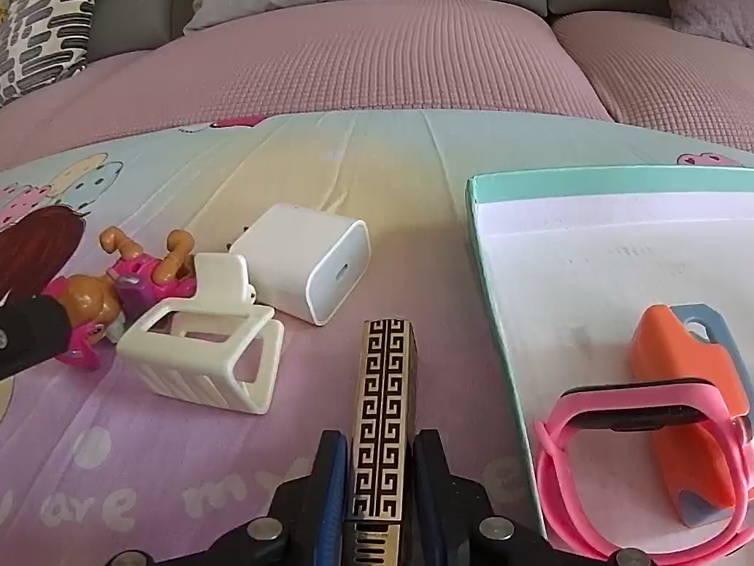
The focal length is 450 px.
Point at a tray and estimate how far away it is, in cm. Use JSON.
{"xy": [596, 220], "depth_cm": 17.7}
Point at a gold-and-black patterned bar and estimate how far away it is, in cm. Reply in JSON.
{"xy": [374, 524], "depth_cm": 10.0}
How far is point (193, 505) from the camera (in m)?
0.128
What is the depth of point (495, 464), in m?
0.126
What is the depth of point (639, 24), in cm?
47.6
